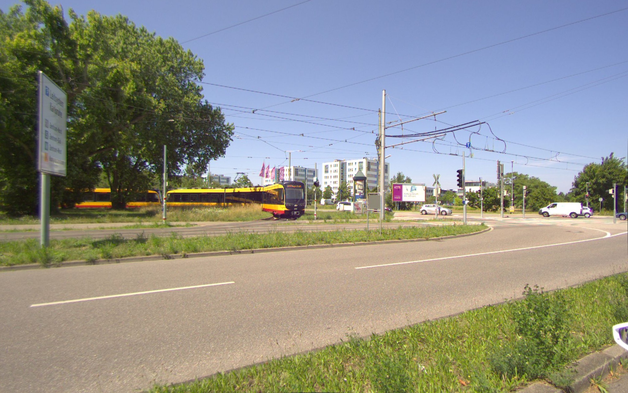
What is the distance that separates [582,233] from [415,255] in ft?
37.9

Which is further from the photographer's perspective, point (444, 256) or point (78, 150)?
point (78, 150)

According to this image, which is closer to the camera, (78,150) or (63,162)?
(63,162)

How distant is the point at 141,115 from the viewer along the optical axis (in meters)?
28.6

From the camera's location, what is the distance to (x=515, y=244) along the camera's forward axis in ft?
38.2

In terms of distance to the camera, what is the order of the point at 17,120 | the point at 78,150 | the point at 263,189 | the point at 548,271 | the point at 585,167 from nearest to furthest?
1. the point at 548,271
2. the point at 17,120
3. the point at 78,150
4. the point at 263,189
5. the point at 585,167

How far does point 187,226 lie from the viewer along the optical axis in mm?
16973

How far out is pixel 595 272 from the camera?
638 centimetres

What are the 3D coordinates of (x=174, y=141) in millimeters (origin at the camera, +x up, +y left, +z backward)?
(5901, 15133, -34338)

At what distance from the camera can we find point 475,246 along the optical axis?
1123 cm

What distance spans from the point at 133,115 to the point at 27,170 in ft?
28.8

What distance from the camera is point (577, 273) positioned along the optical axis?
22.1 ft

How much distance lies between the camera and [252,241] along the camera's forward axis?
10.6m

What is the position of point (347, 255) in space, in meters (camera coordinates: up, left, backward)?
(-1.55, -0.87, -9.15)

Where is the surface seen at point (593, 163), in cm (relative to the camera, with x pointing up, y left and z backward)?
(594, -4903, -5708)

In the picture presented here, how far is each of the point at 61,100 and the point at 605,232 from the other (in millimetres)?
23220

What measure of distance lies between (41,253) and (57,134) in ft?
11.6

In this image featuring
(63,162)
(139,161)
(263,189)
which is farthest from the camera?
(263,189)

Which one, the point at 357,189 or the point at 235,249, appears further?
the point at 357,189

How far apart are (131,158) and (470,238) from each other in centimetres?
3579

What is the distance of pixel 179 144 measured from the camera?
3544 cm

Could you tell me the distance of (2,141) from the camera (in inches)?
792

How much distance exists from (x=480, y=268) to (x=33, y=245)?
10.4 metres
